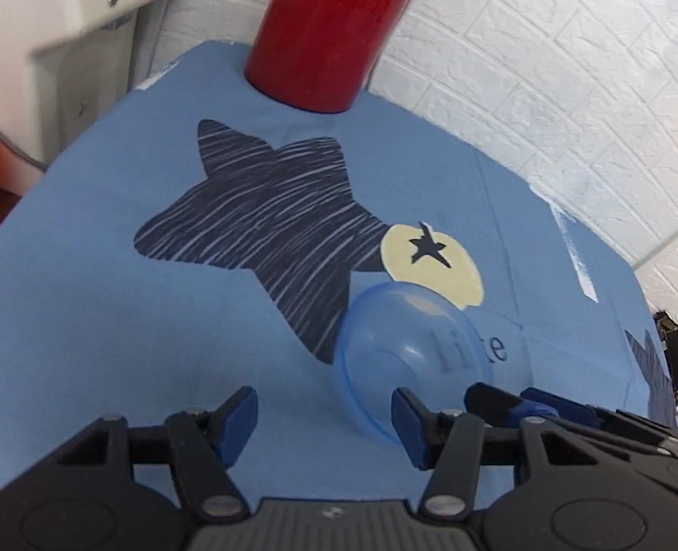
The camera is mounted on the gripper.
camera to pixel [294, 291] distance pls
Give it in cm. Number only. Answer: 24.7
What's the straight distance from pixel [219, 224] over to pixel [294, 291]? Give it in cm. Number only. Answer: 7.0
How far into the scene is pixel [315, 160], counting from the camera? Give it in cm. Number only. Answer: 33.9
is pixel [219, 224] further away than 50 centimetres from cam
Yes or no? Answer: No
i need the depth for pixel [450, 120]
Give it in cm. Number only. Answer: 50.3
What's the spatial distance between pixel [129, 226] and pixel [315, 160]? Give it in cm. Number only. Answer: 18.0
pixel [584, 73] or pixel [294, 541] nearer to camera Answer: pixel [294, 541]
